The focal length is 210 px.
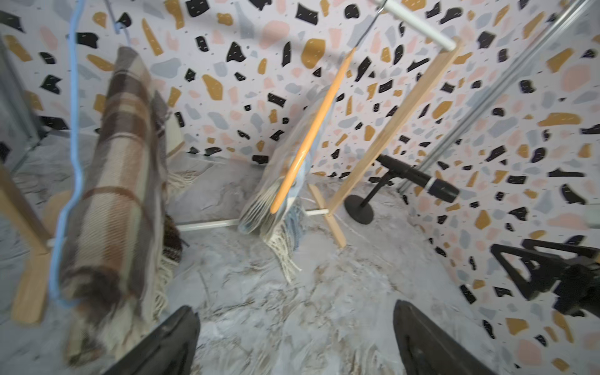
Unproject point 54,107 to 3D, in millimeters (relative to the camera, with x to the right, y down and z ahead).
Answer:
(-528, -180, 458)

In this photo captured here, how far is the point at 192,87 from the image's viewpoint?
0.487 metres

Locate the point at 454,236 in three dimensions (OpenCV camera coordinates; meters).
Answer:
(0.576, 0.140, 0.766)

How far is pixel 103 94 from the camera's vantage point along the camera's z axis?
460 mm

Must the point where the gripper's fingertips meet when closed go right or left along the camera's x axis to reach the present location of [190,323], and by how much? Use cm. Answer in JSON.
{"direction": "left", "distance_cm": 4.5}

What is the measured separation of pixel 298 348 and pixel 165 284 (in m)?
0.261

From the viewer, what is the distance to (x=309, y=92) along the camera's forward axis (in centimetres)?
56.1

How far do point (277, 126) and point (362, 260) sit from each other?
43.1cm

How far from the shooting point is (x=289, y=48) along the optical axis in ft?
1.557

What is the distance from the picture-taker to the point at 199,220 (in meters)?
0.474

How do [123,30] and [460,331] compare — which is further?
[460,331]

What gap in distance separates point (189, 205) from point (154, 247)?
246 mm

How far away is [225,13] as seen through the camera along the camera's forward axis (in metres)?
0.402

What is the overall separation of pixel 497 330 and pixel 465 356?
874 millimetres

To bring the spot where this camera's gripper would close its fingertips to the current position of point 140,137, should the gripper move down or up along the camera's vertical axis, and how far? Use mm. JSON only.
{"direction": "up", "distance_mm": 116}

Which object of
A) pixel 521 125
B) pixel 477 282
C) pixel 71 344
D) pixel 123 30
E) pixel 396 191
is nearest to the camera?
pixel 71 344

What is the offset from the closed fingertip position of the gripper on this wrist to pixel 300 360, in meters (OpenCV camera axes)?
(0.007, 0.222, 0.275)

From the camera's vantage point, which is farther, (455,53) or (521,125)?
(521,125)

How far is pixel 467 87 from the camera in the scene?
0.657m

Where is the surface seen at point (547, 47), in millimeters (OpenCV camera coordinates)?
(701, -389, 590)

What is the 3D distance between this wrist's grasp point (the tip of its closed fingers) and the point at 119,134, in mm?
266

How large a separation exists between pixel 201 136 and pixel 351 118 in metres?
0.446

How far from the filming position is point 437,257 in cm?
80.9

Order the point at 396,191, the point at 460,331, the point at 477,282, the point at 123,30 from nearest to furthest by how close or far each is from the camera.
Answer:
1. the point at 123,30
2. the point at 460,331
3. the point at 477,282
4. the point at 396,191

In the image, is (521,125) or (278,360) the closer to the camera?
(278,360)

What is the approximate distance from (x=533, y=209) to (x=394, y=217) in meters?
0.362

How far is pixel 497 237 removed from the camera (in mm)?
659
